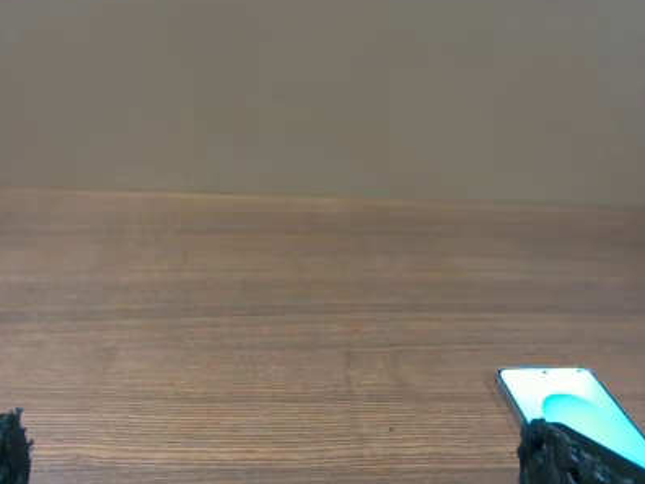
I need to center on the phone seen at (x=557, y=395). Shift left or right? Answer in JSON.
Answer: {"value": "right"}
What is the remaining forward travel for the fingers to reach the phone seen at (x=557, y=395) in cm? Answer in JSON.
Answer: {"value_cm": 20.6}
